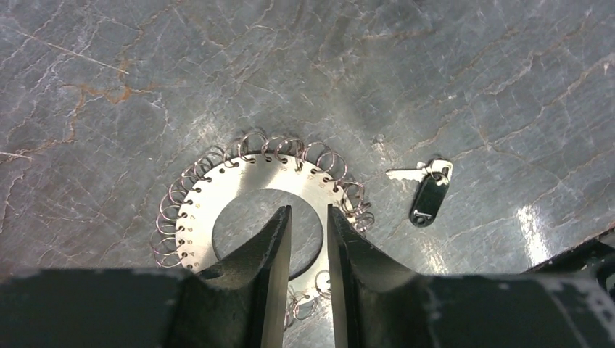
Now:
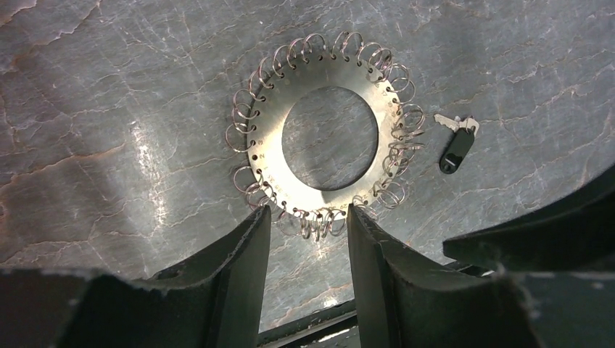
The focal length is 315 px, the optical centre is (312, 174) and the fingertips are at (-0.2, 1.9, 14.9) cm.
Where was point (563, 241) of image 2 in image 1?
out of view
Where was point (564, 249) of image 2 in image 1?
out of view
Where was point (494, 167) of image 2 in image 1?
[490, 198]
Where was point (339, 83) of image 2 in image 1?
[254, 185]
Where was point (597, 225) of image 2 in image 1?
out of view
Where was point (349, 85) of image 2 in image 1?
[266, 183]
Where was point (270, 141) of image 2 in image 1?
[202, 253]
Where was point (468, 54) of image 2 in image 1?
[415, 86]
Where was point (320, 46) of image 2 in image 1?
[220, 158]
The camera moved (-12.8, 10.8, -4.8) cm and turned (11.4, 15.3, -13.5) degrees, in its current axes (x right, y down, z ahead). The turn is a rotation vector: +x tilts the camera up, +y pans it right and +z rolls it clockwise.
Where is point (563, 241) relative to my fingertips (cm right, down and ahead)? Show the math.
In image 1: out of view, so can't triangulate
Estimated depth ≈ 15.9 cm
Right of the camera ≈ 12.9 cm
Down from the camera ≈ 3.4 cm
Offset = (right, down, depth) − fingertips = (12.9, 3.4, 15.9) − (-0.2, 1.9, 14.9) = (13.1, 1.5, 1.0) cm
Between the fingers? no
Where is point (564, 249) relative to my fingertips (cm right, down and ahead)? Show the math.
In image 1: out of view, so can't triangulate
Estimated depth ≈ 16.1 cm
Right of the camera ≈ 13.1 cm
Down from the camera ≈ 3.9 cm
Offset = (right, down, depth) − fingertips = (13.1, 3.9, 16.1) − (-0.2, 1.9, 14.9) = (13.3, 2.0, 1.2) cm
Between the fingers? no
